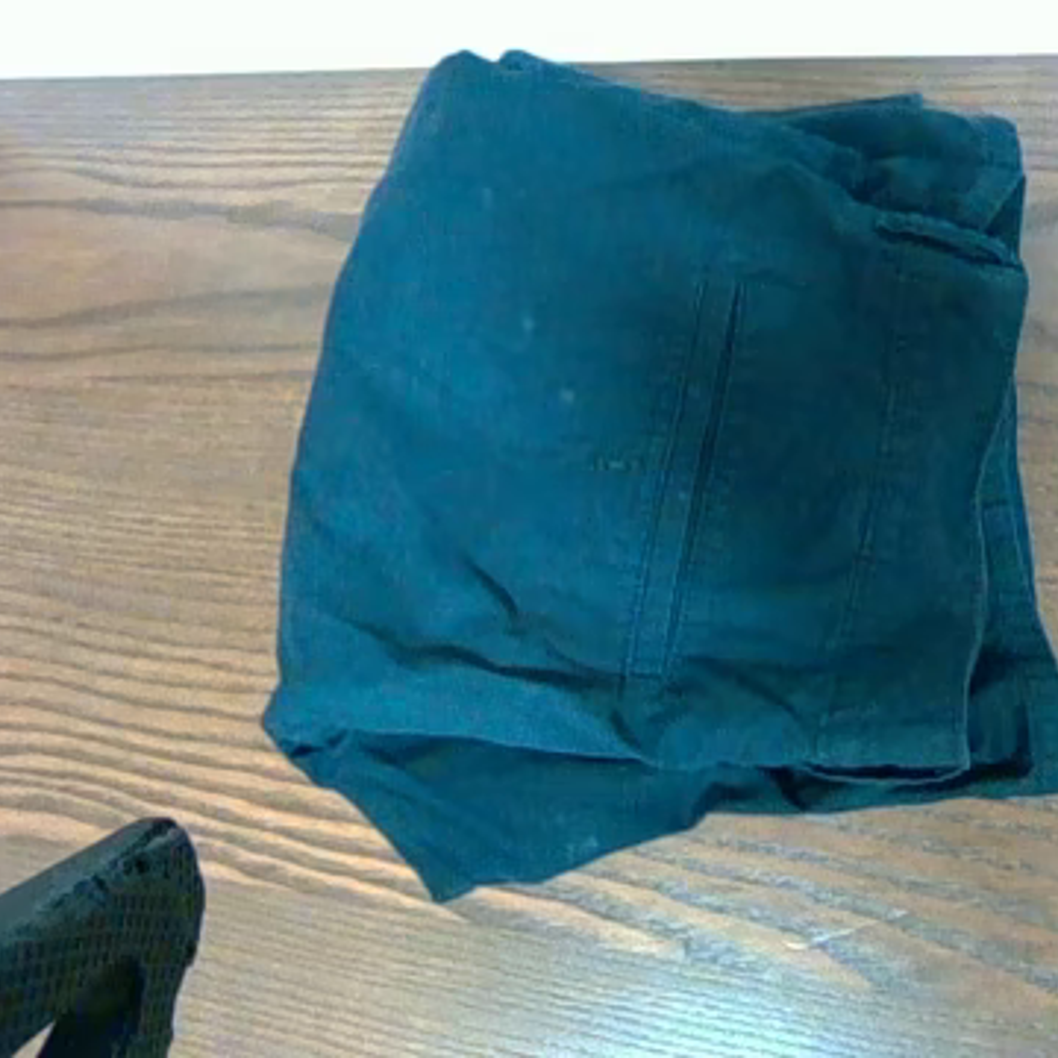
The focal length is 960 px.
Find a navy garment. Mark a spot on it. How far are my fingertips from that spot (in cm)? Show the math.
Where the fingertips would meet: pixel (638, 870), depth ≈ 9.5 cm
Navy garment: pixel (656, 562), depth ≈ 31.6 cm
Forward = object depth − fingertip depth = 31.6 − 9.5 = 22.1 cm
Right of the fingertips ≈ 0.4 cm
Down from the fingertips ≈ -2.4 cm
Straight-line distance = √(forward² + right² + down²) = √(22.1² + 0.4² + (-2.4)²) = 22.2 cm
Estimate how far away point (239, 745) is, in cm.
35.4
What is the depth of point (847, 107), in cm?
34.9
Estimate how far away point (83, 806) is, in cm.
35.8
